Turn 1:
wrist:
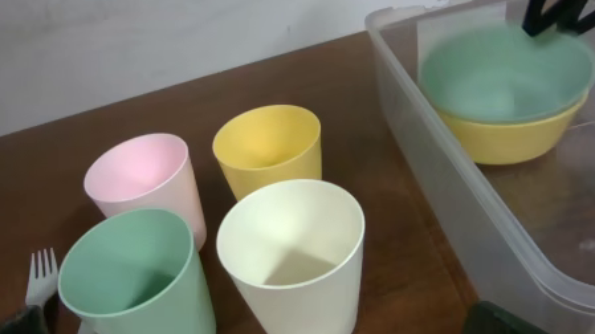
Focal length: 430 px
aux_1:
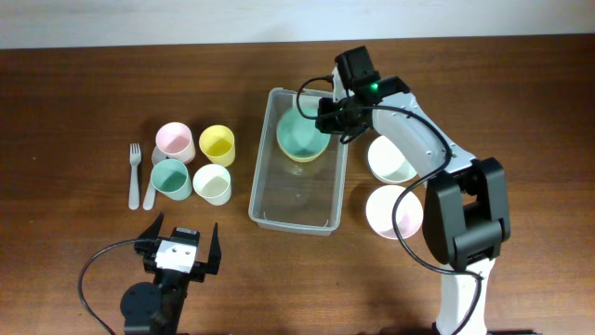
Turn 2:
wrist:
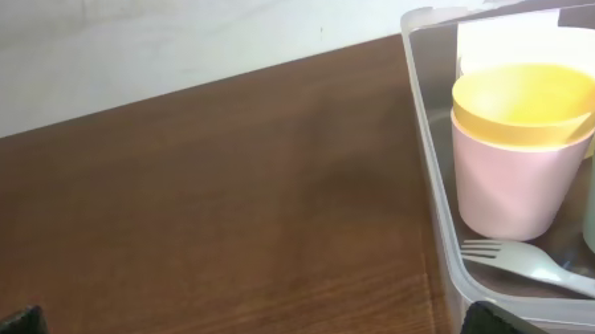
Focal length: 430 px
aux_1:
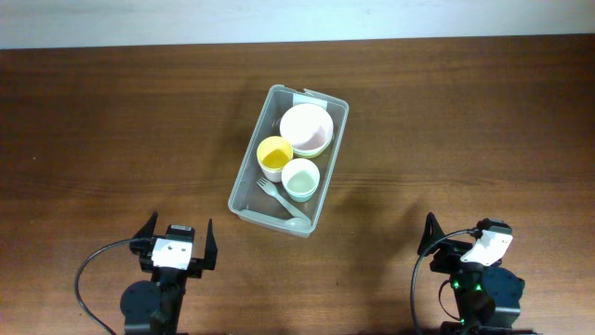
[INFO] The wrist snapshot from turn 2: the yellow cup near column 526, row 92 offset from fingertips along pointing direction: 0.192 meters
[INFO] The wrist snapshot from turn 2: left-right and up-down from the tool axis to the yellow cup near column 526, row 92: 0.165 meters to the right and 0.001 meters up
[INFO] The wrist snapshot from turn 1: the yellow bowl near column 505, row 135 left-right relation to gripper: Right
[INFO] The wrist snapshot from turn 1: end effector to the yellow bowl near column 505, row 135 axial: 0.232 meters
